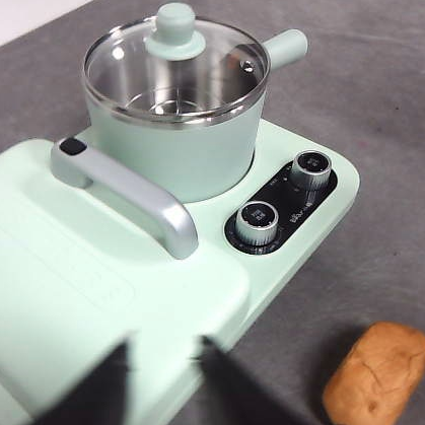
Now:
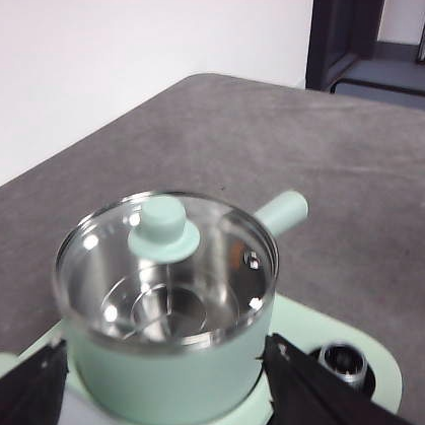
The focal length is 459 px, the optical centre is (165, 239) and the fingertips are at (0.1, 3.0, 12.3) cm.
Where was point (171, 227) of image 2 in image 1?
[181, 28]
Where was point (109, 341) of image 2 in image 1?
[128, 115]
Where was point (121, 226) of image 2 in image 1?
[141, 44]
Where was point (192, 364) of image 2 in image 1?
[191, 139]
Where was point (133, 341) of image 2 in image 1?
[147, 115]
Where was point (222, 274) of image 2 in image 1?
[220, 96]
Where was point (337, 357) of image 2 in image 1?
[308, 160]
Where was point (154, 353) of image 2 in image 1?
[162, 125]
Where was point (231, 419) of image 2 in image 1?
[218, 199]
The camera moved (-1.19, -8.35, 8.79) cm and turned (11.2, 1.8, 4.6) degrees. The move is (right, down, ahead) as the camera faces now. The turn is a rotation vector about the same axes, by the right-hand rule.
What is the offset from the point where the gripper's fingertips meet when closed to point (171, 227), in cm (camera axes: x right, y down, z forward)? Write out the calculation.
In image 1: (181, 28)
Lens distortion: small
Corrected for the turn = (181, 28) rotated by (-11.2, -1.8, -4.6) degrees = (154, 129)
Shift in y = 129 - 227 = -98 px
Pixels from centre = 129 - 239 = -110 px
Depth = (focal length · move down - pixels from centre · move ahead) / shift = (459 · (-8.35) - (-110) · 8.79) / (-98) = (-3832.65 - (-966.9)) / (-98) = -2865.75 / (-98) = 29.2 cm
Right of the camera = (x - centre x) · depth / focal length = (171 - 165) · 29.2 / 459 = 0.4 cm
Down from the camera = (y - centre y) · depth / focal length = (227 - 239) · 29.2 / 459 = -0.8 cm
From the fingertips = (right, down, depth) - fingertips = (0.4, -0.8, 29.2) - (0.1, 3.0, 12.3) = (0.3, -3.8, 16.9) cm
If I closed now, would that point be between the fingertips? no
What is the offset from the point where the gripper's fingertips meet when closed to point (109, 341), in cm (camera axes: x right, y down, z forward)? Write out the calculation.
In image 1: (128, 115)
Lens distortion: small
Corrected for the turn = (128, 115) rotated by (-11.2, -1.8, -4.6) degrees = (109, 211)
Shift in y = 211 - 341 = -130 px
Pixels from centre = 211 - 239 = -28 px
Depth = (focal length · move down - pixels from centre · move ahead) / shift = (459 · (-8.35) - (-28) · 8.79) / (-130) = (-3832.65 - (-246.12)) / (-130) = -3586.53 / (-130) = 27.6 cm
Right of the camera = (x - centre x) · depth / focal length = (109 - 165) · 27.6 / 459 = -3.4 cm
Down from the camera = (y - centre y) · depth / focal length = (341 - 239) · 27.6 / 459 = 6.1 cm
From the fingertips = (right, down, depth) - fingertips = (-3.4, 6.1, 27.6) - (0.1, 3.0, 12.3) = (-3.5, 3.1, 15.3) cm
If I closed now, would that point be between the fingertips? no
